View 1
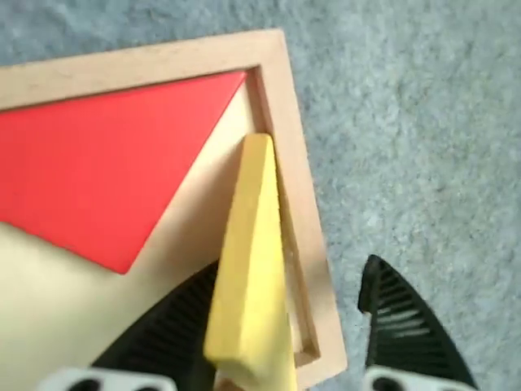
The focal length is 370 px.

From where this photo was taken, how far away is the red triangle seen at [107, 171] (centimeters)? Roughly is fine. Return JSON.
{"answer_cm": 10}

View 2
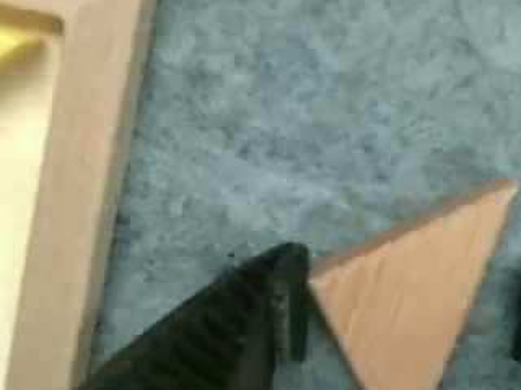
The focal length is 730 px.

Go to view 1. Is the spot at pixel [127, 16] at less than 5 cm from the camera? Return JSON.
{"answer": false}

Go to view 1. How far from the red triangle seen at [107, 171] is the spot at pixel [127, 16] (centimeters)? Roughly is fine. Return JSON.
{"answer_cm": 4}

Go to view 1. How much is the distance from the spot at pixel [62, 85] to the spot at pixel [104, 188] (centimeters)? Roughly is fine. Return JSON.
{"answer_cm": 3}

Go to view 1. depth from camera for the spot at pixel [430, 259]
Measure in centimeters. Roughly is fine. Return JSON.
{"answer_cm": 15}

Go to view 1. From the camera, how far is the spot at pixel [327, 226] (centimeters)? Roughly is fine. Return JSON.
{"answer_cm": 13}

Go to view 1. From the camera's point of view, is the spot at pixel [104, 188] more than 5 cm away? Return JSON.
{"answer": true}

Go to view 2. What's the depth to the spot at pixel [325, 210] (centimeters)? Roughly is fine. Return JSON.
{"answer_cm": 11}

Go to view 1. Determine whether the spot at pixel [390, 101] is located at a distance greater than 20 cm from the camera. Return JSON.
{"answer": false}

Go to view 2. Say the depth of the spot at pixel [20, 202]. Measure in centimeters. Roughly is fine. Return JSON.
{"answer_cm": 11}

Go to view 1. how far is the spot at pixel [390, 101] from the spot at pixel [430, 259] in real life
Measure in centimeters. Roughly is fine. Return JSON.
{"answer_cm": 7}

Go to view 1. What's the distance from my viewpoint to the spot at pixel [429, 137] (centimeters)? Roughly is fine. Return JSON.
{"answer_cm": 14}

